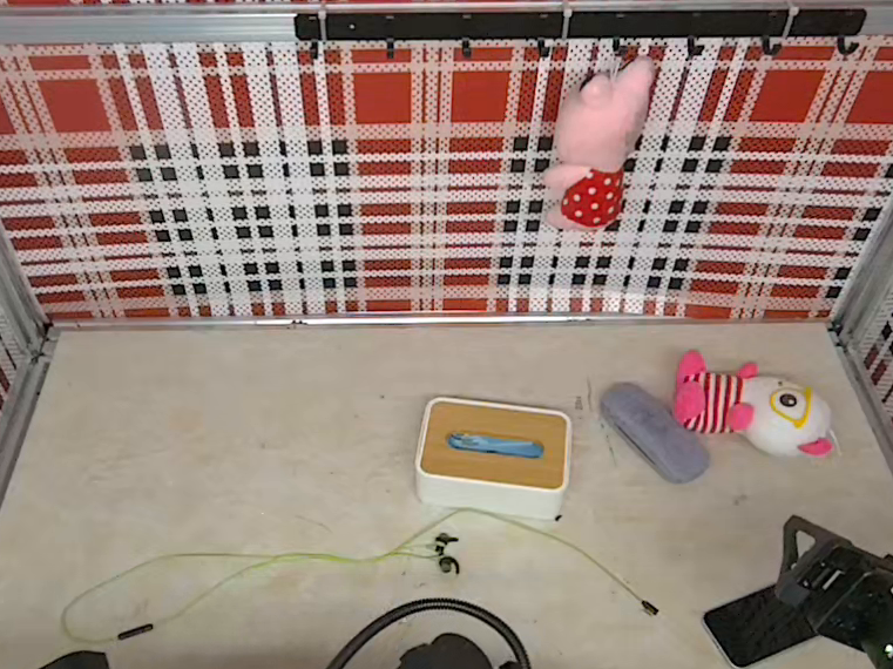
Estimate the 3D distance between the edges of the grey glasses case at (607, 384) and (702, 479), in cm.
17.4
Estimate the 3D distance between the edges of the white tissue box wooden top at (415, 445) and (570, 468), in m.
0.186
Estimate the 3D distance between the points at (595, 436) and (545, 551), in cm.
18.6
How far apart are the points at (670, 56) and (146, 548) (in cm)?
82.7
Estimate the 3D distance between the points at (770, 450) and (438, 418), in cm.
39.9
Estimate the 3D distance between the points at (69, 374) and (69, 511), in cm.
22.7
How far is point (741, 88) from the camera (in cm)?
99.9
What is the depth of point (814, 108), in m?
1.018
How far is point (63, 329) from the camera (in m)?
1.266
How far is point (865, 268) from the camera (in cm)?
119.8
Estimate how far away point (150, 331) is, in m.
1.274
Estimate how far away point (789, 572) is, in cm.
67.2
